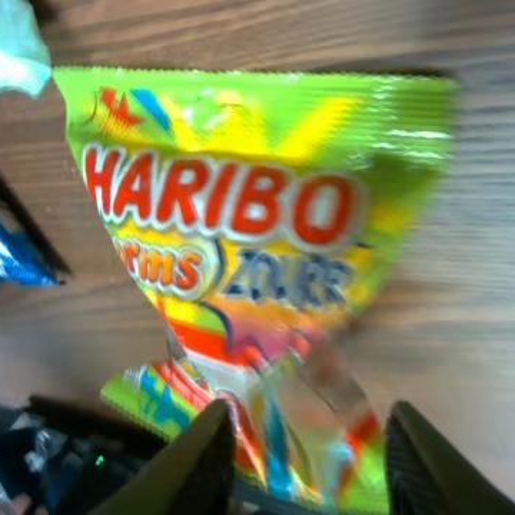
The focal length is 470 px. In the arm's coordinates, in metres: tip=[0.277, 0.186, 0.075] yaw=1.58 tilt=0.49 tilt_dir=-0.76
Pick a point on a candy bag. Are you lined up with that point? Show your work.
Candy bag: pixel (259, 173)
Where the gripper would land: (381, 239)
Gap right in the image ~ -0.042 m
Gap up in the image ~ 0.007 m
Image right, in the arm's axes = (cos(yaw), sin(yaw)) = (cos(1.58), sin(1.58)) = (-0.009, 1.000)
Image up, in the arm's axes = (-sin(yaw), cos(yaw)) = (-1.000, -0.009)
Move = gap right * image right + gap up * image up = -0.042 * (-0.009, 1.000) + 0.007 * (-1.000, -0.009) = (-0.007, -0.042) m
New position = tip + move = (0.277, 0.186) + (-0.007, -0.042) = (0.270, 0.144) m
Distance to move = sqrt((-0.007)**2 + (-0.042)**2) = 0.043 m
Lined up (within 0.02 m)? 0.043 >= 0.02, so no
